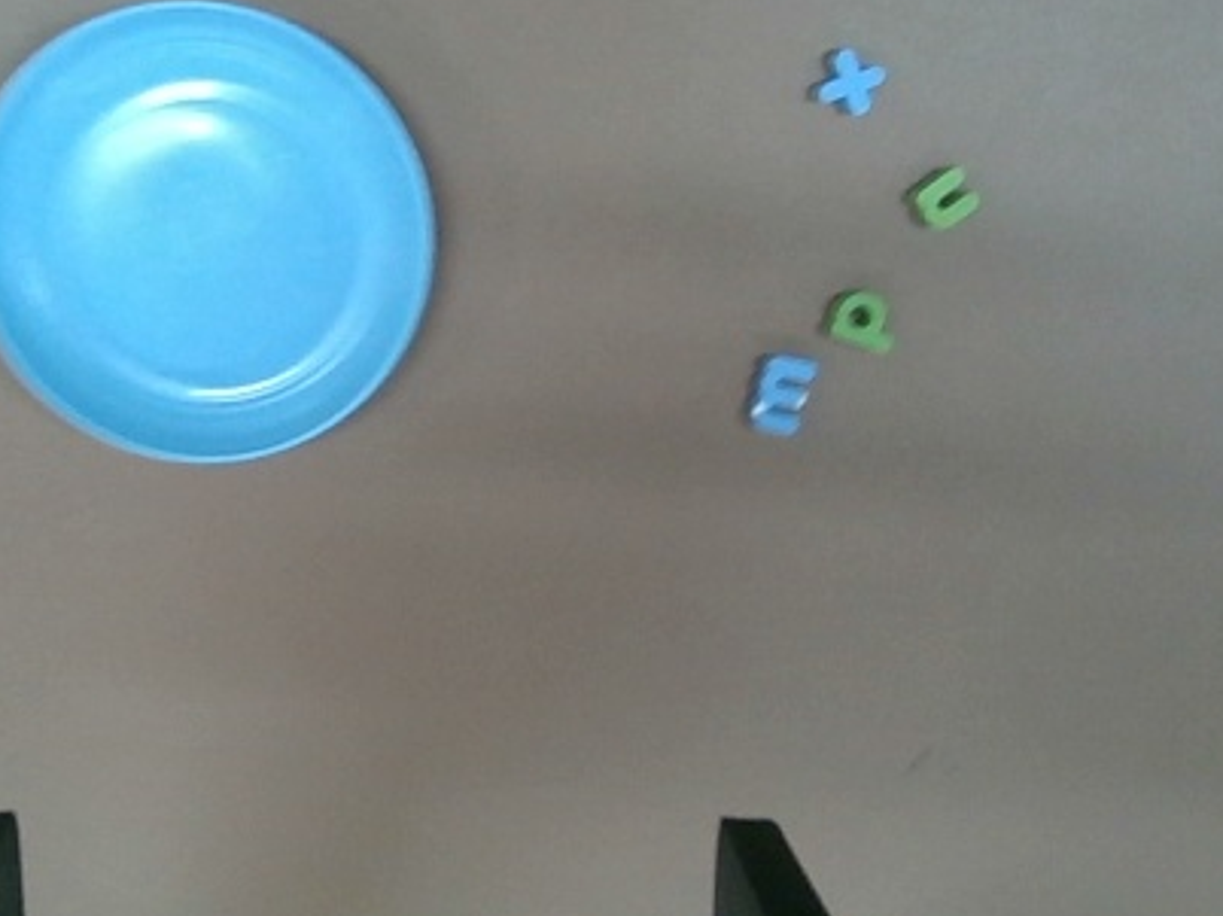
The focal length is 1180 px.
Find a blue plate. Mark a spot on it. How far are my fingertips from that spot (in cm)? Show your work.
Where the fingertips would meet: at (367, 885), depth ≈ 16.4 cm
Blue plate: at (199, 199), depth ≈ 52.3 cm
Forward = object depth − fingertip depth = 52.3 − 16.4 = 35.9 cm
Right of the fingertips ≈ -9.7 cm
Down from the fingertips ≈ -16.9 cm
Straight-line distance = √(forward² + right² + down²) = √(35.9² + (-9.7)² + (-16.9)²) = 40.8 cm
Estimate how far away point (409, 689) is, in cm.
60.8
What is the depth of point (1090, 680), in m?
0.637
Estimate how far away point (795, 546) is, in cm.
60.0
